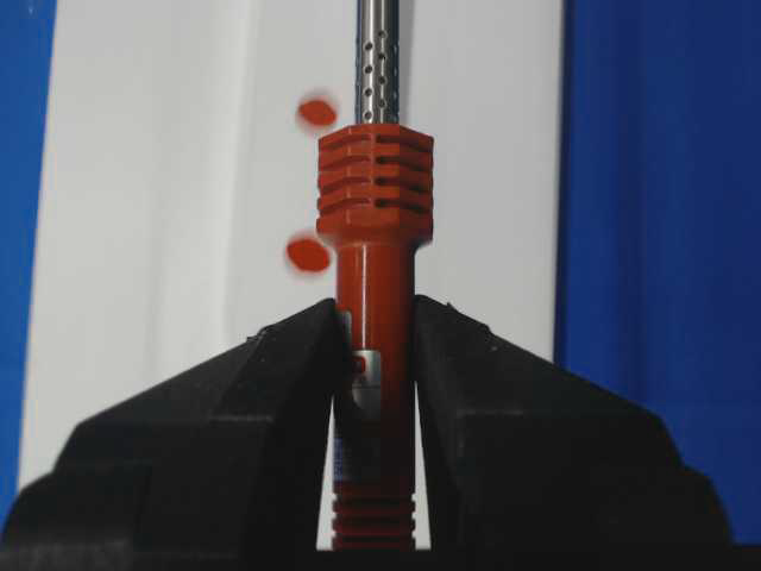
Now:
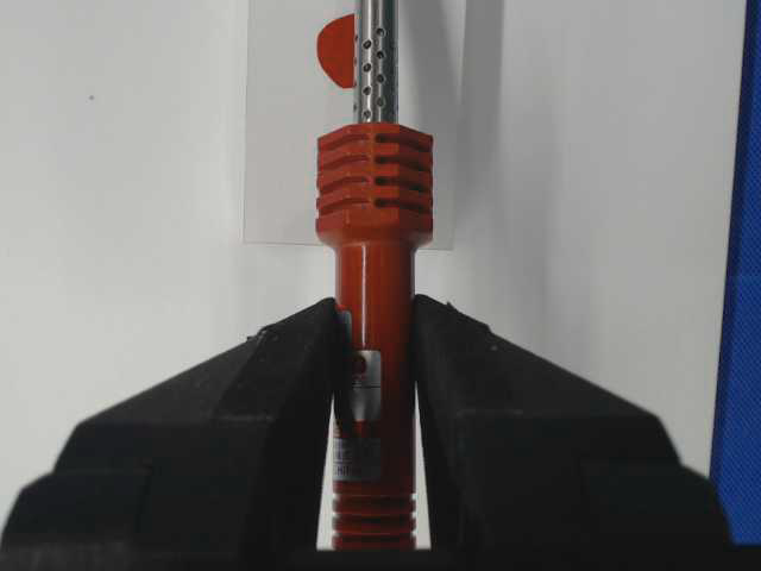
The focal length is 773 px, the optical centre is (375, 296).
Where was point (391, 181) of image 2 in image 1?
moved
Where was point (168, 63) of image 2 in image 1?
[202, 266]
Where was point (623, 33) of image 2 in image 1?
[499, 257]
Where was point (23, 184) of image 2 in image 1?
[98, 341]
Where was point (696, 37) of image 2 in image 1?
[546, 261]
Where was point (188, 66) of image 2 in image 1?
[215, 268]
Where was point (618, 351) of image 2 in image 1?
hidden
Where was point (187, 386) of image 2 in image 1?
on the gripper
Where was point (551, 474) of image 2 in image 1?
on the gripper
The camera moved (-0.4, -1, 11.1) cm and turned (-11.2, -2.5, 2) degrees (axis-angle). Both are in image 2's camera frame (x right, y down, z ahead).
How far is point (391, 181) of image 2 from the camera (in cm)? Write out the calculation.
Same point in image 1: it moved, so can't triangulate
Depth by eye ≈ 15.0 cm
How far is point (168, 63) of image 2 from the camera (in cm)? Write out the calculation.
Same point in image 1: (202, 266)
Lens distortion: small
Corrected for the turn = (202, 266) rotated by (11.2, 2.5, -2) degrees = (229, 118)
Shift in x = 229 − 168 = 61 px
Pixels from centre = 229 − 375 = -146 px
Depth = (focal length × move right − pixels from centre × move ahead) ÷ shift = (773 × (-0.4) − (-146) × 11.1) ÷ 61 = (-309.2 − (-1620.6)) ÷ 61 = 1311.4 ÷ 61 = 21.5 cm
